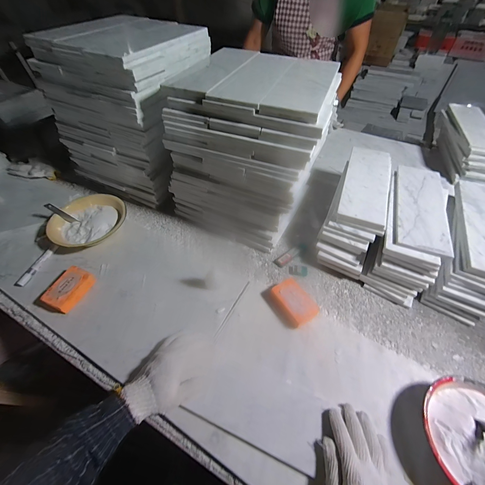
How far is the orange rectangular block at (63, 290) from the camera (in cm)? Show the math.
Edge pixels: (87, 271), (50, 308)
True size ≈ 11.6 cm
Size in pixels = sqrt((87 - 50)^2 + (308 - 271)^2) = 52 px
Focal length ≈ 240 px
Distance = focal length * true size / size in pixels = 240 * 11.6 / 52 = 53.5 cm
